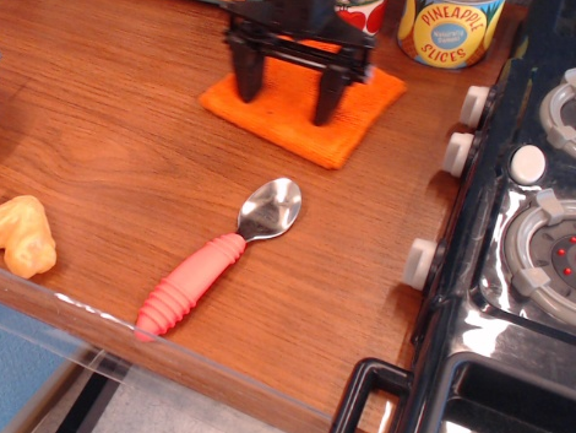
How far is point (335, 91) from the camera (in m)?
0.474
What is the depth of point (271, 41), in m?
0.493
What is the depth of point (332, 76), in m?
0.469
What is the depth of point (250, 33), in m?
0.495
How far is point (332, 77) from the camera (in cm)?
46.9
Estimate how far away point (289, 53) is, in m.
0.488
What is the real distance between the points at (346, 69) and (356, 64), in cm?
0.9
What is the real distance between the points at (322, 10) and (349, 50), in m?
0.031
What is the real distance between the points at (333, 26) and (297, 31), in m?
0.024
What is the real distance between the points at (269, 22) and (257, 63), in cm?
4.3
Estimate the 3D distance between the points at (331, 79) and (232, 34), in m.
0.073
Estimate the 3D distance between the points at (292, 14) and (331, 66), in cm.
4.1
